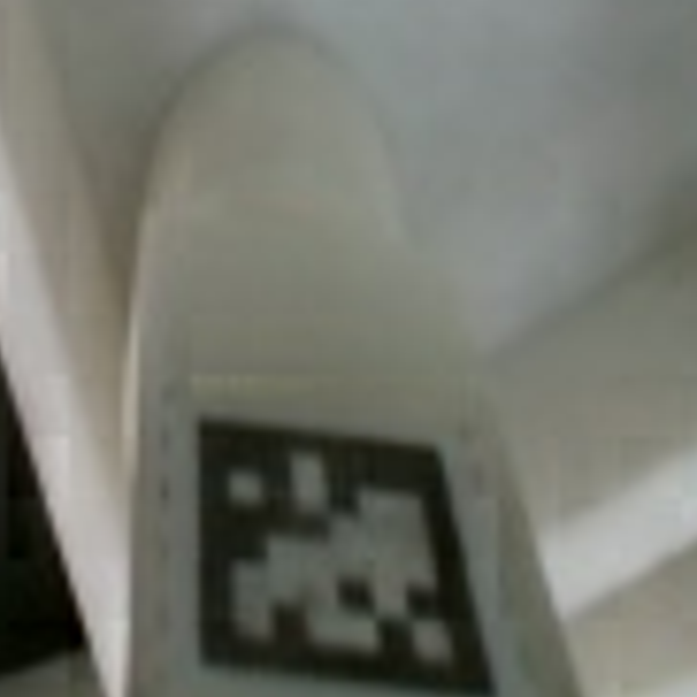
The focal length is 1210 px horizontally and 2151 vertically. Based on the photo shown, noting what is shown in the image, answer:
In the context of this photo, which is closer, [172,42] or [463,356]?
[463,356]

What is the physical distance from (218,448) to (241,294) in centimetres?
1.6

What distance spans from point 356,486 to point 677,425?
0.186 ft

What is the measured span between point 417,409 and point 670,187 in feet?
0.213

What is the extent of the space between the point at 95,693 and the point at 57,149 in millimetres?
45

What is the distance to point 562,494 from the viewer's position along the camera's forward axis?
14.0 centimetres

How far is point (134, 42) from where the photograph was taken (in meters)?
0.144

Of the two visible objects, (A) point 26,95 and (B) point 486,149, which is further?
(B) point 486,149

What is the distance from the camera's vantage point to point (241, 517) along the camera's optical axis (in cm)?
9.0

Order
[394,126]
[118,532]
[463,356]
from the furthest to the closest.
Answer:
[394,126]
[118,532]
[463,356]

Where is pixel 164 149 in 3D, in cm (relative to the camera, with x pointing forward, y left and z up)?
(14.1, 2.2, 1.3)

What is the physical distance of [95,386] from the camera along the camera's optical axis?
13.1 centimetres

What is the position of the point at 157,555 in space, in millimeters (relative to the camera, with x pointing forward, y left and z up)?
(85, 14, -8)

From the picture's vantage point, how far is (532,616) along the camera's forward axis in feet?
0.290

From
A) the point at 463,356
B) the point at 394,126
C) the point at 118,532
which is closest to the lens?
the point at 463,356

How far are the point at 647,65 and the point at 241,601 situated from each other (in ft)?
0.282

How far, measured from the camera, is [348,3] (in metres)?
0.146

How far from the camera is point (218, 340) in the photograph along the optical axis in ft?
0.340

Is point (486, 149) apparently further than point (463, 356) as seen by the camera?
Yes

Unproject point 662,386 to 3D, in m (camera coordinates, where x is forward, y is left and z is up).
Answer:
(0.144, -0.035, -0.002)

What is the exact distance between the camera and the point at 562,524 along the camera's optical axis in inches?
5.41

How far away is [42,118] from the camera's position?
5.32 inches

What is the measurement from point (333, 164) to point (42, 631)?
62 mm
